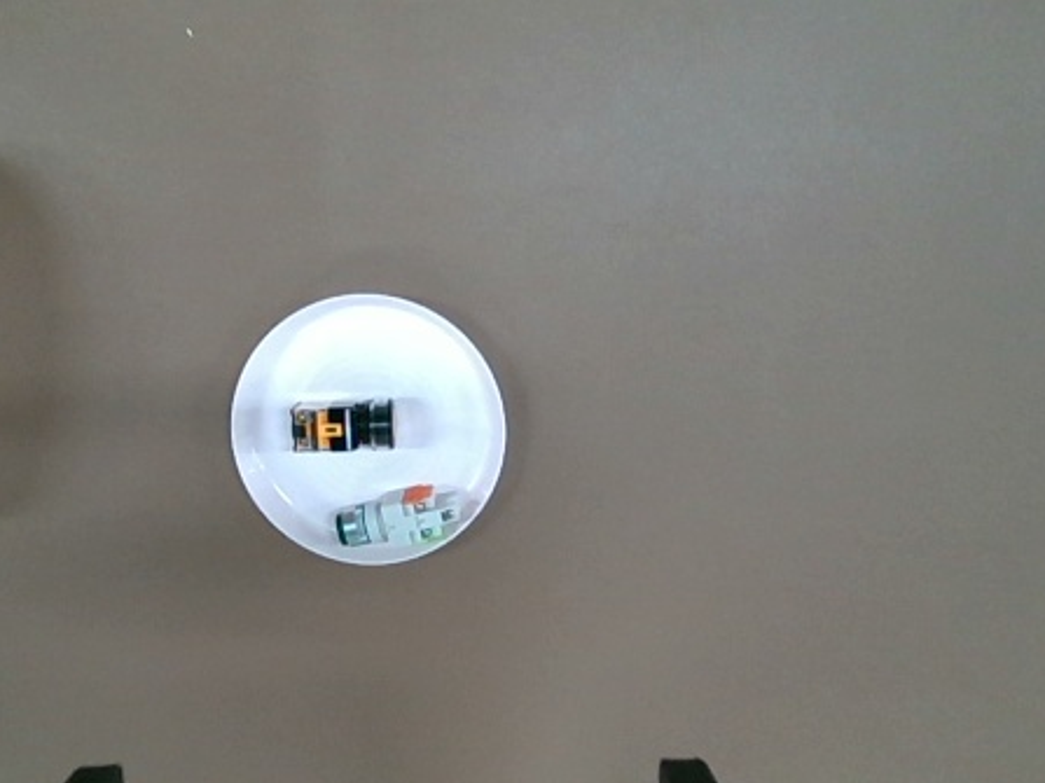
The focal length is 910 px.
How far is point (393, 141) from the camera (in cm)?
58.0
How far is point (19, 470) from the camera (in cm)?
64.3
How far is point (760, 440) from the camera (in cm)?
60.8
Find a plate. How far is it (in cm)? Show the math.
Pixel: (356, 347)
Edge pixels: (232, 430), (506, 430)
Size in the image = 506 - 232 = 274 px
Real size ≈ 18.4 cm
Depth = focal length · real size / size in the image = 910 · 18.4 / 274 = 61.1 cm
